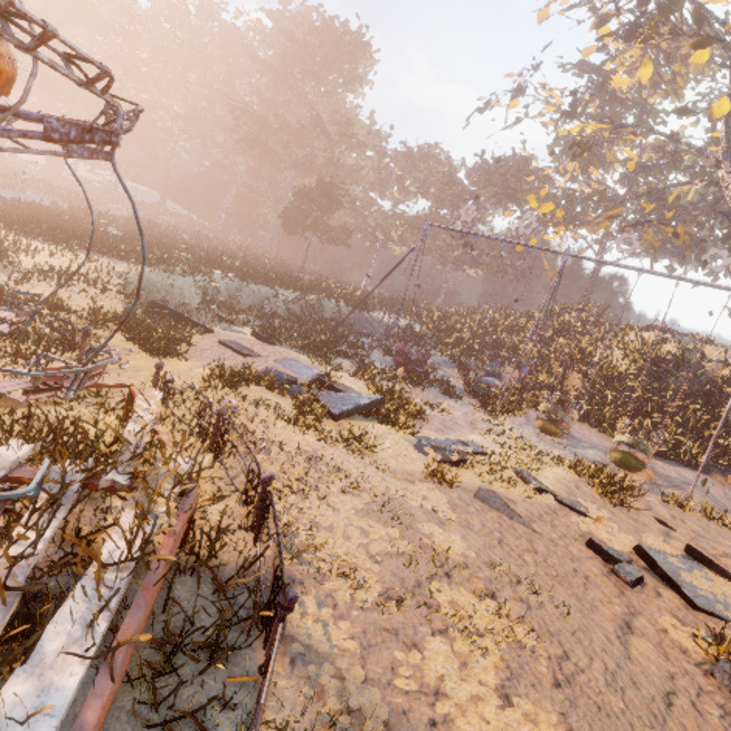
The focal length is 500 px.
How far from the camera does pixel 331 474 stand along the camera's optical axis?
8022 millimetres

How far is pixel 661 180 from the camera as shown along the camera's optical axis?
4128 cm

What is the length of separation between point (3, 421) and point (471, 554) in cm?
655

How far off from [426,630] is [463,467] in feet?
20.8

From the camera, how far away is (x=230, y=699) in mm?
3620

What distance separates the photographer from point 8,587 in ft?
10.3

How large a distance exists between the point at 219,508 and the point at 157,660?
2.33 metres

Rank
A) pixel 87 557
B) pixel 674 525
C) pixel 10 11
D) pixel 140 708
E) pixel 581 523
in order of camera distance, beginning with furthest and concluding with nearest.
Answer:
pixel 674 525 → pixel 581 523 → pixel 87 557 → pixel 140 708 → pixel 10 11

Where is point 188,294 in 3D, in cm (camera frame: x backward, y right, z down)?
(-1957, -712, -288)

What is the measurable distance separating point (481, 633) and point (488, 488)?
17.5ft

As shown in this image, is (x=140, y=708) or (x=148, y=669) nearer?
(x=140, y=708)

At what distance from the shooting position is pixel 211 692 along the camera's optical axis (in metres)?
3.81

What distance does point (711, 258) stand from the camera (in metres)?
48.0

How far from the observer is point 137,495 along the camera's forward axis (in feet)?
14.9

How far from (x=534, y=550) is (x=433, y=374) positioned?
13.7 metres

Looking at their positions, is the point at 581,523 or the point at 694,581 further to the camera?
the point at 581,523

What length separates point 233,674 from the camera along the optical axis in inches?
158

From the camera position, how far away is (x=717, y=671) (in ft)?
21.7

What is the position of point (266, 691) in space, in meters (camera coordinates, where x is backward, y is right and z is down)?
(-3.10, -0.62, 1.99)

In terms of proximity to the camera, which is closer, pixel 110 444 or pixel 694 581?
pixel 110 444

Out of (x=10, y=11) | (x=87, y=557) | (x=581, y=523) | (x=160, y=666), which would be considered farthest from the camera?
(x=581, y=523)

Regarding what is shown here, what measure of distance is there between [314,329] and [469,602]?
1665cm

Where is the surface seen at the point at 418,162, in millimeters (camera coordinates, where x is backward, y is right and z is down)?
(-62358, 6582, -25836)
